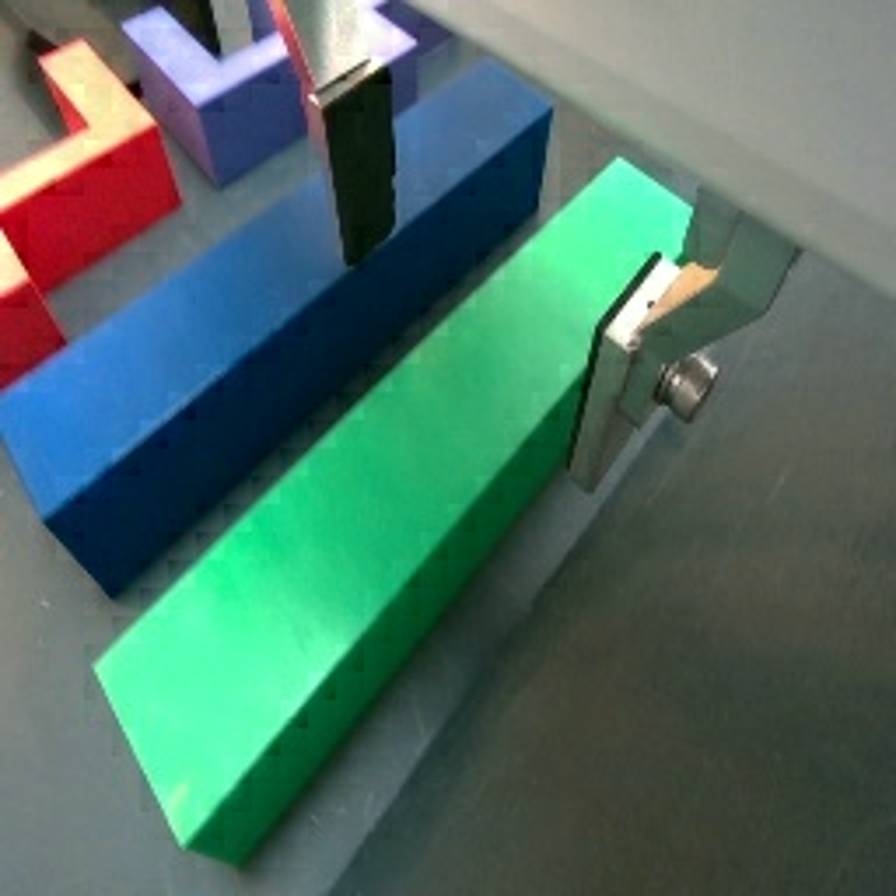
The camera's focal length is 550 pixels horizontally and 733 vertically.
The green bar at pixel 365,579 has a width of 5 centimeters.
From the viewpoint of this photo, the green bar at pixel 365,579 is 13 centimeters away.
